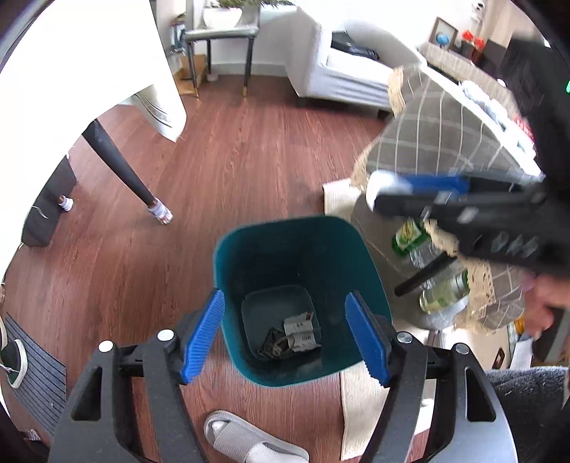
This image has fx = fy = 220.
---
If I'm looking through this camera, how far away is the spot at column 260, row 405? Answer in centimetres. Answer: It's roughly 40.5 centimetres from the lens.
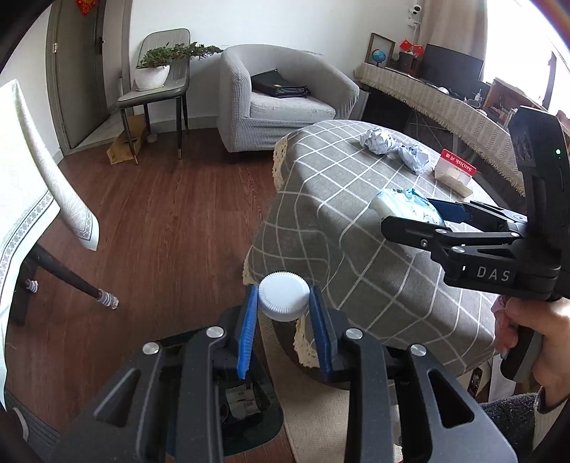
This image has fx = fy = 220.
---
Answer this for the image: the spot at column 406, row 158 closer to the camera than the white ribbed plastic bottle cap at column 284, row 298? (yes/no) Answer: no
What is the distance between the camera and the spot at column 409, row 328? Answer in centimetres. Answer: I'd say 15.1 centimetres.
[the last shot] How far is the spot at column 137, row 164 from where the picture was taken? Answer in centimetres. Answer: 107.8 centimetres, roughly.
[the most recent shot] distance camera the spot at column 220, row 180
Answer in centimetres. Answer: 104.8 centimetres from the camera.
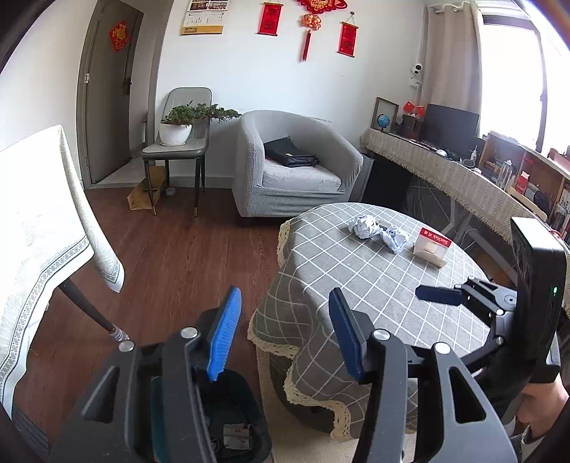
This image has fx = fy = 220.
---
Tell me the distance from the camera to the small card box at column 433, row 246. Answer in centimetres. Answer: Somewhere near 38.2 centimetres.
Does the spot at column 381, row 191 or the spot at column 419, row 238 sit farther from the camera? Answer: I think the spot at column 381, row 191.
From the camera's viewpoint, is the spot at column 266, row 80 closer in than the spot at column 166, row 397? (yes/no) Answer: no
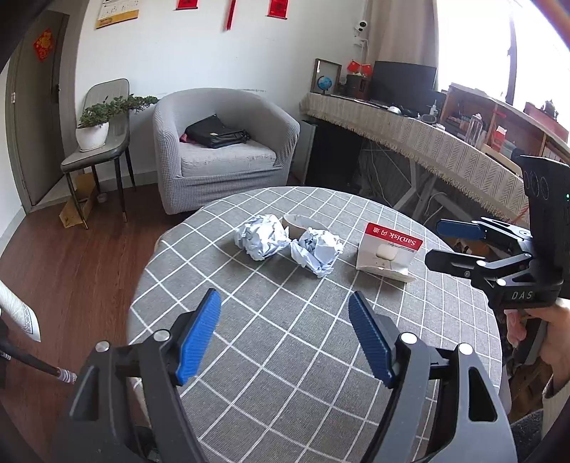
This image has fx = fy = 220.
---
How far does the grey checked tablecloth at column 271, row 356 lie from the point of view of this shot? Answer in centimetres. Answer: It's roughly 16.1 centimetres from the lens.
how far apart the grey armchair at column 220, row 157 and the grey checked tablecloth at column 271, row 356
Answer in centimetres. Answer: roughly 94.5 centimetres
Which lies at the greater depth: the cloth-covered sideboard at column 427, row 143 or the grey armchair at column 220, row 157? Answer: The grey armchair, I'd say.
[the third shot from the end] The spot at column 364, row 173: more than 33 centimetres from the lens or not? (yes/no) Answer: no
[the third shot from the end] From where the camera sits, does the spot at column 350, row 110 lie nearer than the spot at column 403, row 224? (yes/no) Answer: no
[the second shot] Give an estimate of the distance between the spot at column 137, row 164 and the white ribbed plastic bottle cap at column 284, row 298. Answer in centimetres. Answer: 139.1 centimetres or so.
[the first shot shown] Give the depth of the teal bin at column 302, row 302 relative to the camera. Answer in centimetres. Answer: It's 54.6 centimetres away.
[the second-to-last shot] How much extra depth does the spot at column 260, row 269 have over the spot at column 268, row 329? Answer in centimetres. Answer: Around 68.5 centimetres deeper.
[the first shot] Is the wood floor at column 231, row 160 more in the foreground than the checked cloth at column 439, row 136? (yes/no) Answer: no
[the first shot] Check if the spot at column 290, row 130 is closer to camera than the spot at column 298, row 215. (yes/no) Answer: no
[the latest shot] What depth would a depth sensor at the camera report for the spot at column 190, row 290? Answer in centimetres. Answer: About 19.8 centimetres from the camera.
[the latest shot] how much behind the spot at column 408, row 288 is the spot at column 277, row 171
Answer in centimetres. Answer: 89.0 centimetres, approximately.
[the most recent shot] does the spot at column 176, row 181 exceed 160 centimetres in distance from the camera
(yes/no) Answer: no
